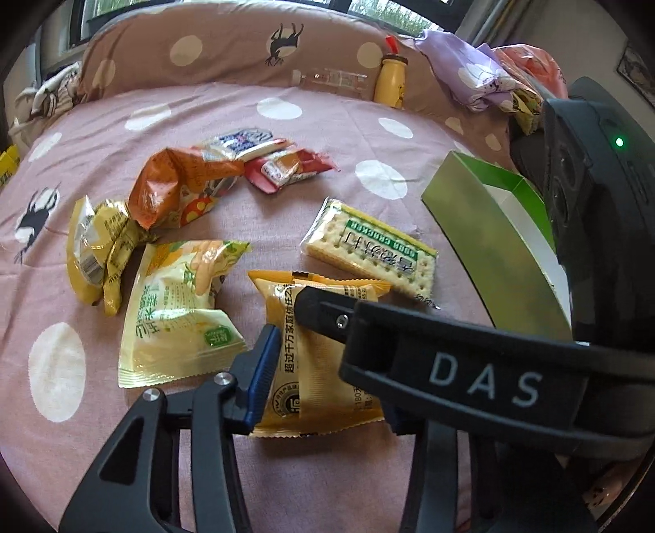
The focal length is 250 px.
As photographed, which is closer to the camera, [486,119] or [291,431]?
[291,431]

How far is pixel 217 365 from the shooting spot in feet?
0.384

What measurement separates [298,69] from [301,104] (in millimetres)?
164

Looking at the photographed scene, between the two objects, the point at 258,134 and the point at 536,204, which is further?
the point at 536,204

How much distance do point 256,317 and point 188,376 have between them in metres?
0.057

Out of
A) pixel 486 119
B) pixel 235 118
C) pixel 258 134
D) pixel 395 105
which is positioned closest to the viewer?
pixel 258 134

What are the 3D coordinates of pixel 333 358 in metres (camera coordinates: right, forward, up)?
(0.002, 0.110, -0.041)

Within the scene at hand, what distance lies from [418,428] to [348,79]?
579 mm

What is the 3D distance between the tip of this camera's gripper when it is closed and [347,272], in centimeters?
6.4

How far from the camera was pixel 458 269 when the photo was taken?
0.223 metres

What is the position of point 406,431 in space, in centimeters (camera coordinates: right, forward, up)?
(2.4, 6.2, -5.0)

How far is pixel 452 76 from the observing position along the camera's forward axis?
42.4 cm

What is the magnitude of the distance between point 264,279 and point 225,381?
6.4cm

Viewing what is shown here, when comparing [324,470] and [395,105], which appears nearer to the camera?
[324,470]

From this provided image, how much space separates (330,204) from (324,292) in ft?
0.365

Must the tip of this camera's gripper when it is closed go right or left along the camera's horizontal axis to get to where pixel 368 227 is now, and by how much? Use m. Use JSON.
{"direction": "right", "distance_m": 0.032}

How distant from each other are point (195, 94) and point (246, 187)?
0.835ft

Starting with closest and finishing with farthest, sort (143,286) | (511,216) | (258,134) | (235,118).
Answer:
(143,286), (258,134), (235,118), (511,216)

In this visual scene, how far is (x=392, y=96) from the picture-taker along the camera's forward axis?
0.449 m

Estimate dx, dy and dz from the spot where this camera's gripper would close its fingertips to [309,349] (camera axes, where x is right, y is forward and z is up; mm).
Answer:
(-8, -21, -2)

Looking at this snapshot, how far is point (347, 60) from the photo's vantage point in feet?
1.341

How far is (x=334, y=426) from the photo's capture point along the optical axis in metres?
0.103

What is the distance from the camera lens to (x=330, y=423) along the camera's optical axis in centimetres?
10.3

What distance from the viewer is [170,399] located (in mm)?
67

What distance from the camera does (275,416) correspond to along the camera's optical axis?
0.099 m

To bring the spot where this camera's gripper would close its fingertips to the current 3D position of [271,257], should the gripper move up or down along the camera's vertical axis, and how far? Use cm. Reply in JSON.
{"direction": "up", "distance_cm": 4.2}

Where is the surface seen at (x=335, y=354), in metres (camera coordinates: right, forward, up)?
(0.003, 0.111, -0.040)
